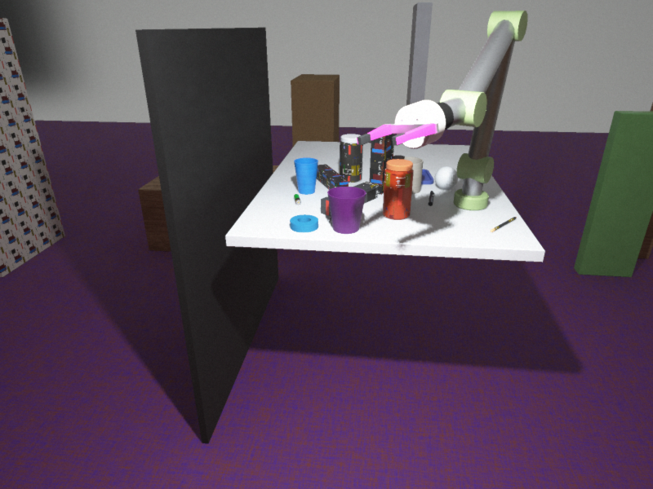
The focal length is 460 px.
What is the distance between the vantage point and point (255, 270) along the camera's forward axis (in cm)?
181.0

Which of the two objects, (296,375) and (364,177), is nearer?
(364,177)

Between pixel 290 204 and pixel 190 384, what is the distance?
773 mm

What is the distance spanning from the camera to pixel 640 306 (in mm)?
2029

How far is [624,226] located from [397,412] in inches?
58.17

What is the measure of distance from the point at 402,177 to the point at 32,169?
7.133ft

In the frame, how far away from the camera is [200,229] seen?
3.995 feet

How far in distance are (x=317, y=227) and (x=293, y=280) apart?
1.158m

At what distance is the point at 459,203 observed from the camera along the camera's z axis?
3.996 ft

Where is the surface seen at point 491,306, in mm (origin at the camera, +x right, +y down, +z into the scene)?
(724, 270, 2030)

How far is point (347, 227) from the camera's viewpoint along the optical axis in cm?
106.4

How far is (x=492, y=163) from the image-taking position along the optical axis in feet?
3.902

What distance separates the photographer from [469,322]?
1919 mm

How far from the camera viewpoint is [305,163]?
134.1cm

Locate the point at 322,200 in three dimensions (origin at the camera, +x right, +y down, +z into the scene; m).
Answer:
(-0.009, -0.111, 1.173)

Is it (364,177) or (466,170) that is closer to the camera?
(466,170)

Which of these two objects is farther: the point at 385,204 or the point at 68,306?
the point at 68,306
